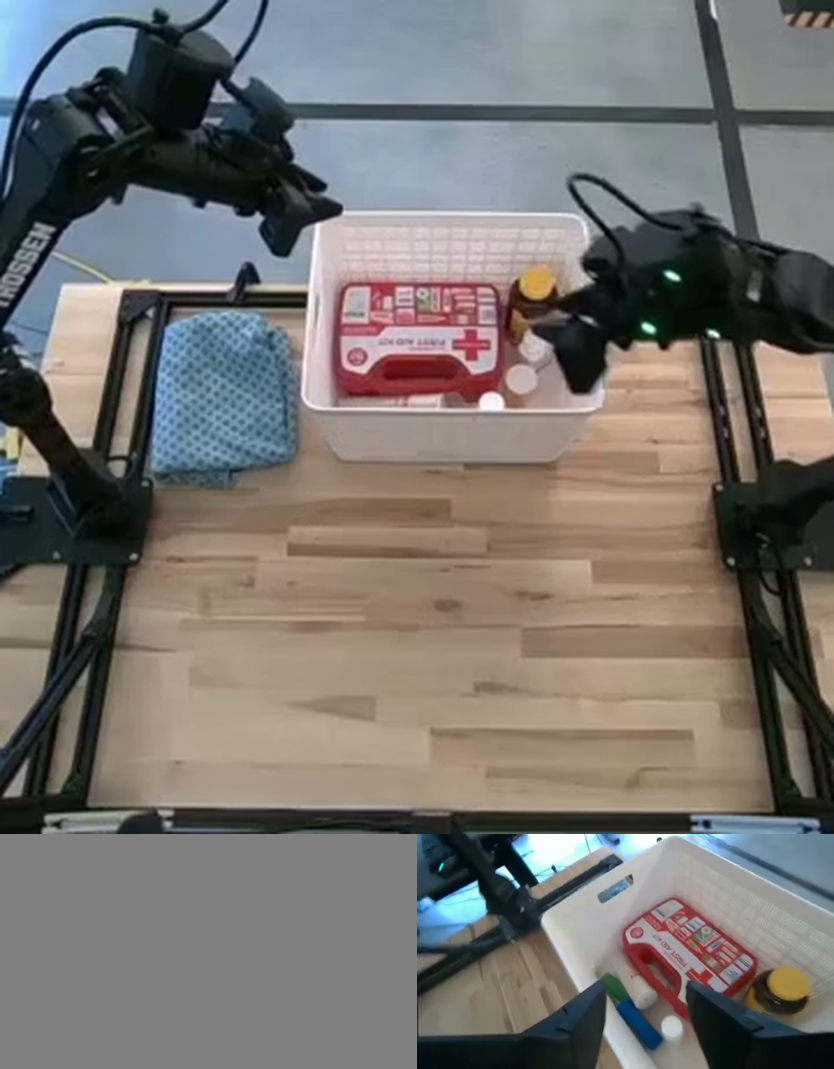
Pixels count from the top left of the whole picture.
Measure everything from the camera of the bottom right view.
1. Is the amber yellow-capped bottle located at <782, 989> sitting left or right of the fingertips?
Right
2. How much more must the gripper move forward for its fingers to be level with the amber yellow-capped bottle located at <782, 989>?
151 mm
